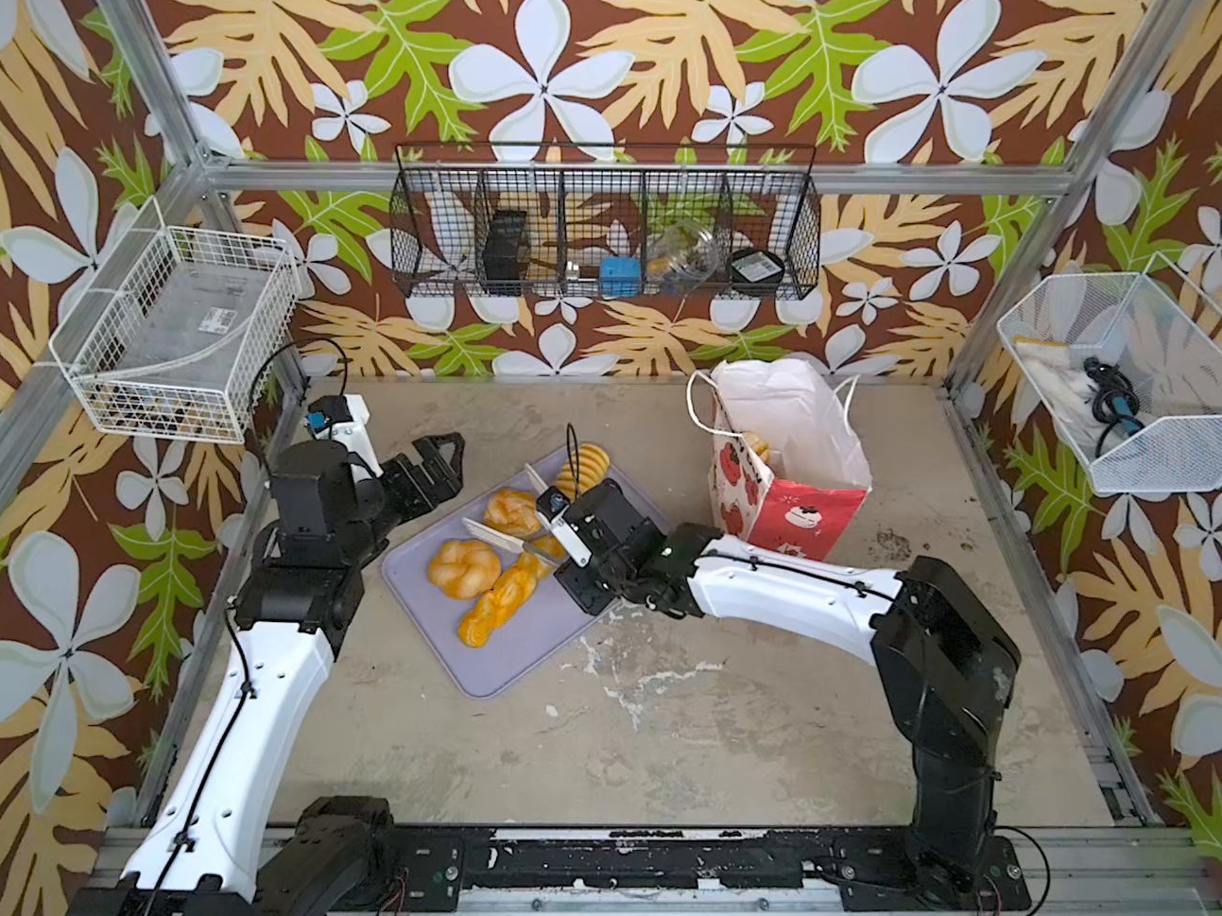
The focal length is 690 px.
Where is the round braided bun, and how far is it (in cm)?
(462, 569), 96.0 cm
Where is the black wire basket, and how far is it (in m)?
(481, 221), 0.994 m
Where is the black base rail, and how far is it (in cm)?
(469, 889), 74.5 cm
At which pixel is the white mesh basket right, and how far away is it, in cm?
(1152, 388), 83.4 cm
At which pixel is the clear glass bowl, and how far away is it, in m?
(686, 255), 0.978 m
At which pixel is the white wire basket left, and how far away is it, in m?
(184, 327), 0.810 m
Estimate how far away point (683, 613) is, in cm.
65.1
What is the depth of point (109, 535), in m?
0.79
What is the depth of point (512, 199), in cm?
97.3
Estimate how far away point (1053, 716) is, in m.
0.86
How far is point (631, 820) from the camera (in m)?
0.80
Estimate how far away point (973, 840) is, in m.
0.62
